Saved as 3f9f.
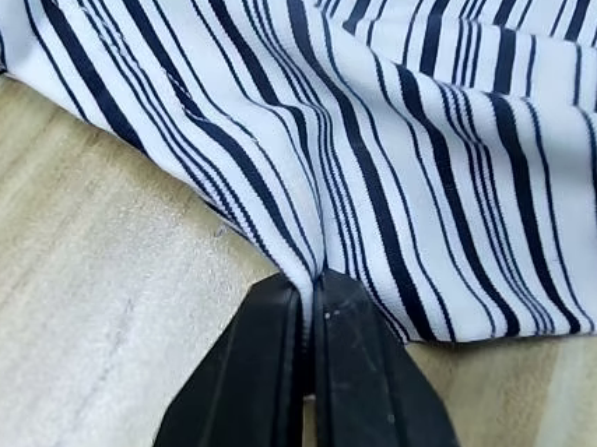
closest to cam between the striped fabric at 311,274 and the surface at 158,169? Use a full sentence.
For the striped fabric at 311,274 versus the surface at 158,169, closer to the camera is the striped fabric at 311,274.
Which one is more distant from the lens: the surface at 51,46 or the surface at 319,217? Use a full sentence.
Of the surface at 51,46 and the surface at 319,217, the camera is farther from the surface at 51,46.
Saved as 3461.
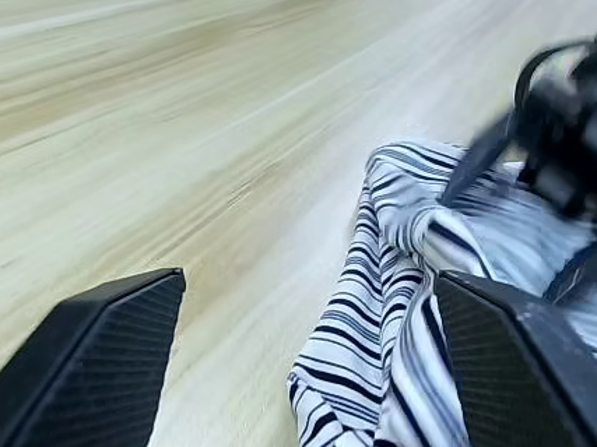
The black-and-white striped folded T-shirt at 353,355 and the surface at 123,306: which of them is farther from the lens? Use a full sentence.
Of the black-and-white striped folded T-shirt at 353,355 and the surface at 123,306, the one sitting further away is the black-and-white striped folded T-shirt at 353,355.
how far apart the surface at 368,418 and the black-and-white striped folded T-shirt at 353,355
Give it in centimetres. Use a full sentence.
Between the surface at 368,418 and the black-and-white striped folded T-shirt at 353,355, the distance is 2.7 cm.
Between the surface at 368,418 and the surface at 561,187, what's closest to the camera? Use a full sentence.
Between the surface at 368,418 and the surface at 561,187, the one more in the foreground is the surface at 368,418.
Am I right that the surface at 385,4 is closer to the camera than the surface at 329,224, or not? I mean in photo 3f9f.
no
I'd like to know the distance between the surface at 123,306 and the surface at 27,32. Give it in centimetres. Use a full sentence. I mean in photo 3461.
Going straight from the surface at 123,306 to the surface at 27,32 covers 37.6 cm.
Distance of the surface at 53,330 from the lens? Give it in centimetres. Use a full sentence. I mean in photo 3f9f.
The distance from the camera to the surface at 53,330 is 10.1 cm.
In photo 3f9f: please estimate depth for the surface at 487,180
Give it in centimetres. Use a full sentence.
The estimated depth of the surface at 487,180 from the camera is 10.5 cm.
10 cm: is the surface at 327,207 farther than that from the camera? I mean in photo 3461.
yes
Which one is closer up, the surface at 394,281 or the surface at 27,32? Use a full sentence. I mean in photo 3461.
Looking at the surface at 394,281 and the surface at 27,32, what sits nearer the lens is the surface at 394,281.
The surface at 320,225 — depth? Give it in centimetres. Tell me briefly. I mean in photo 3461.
The surface at 320,225 sits 23.7 cm from the camera.
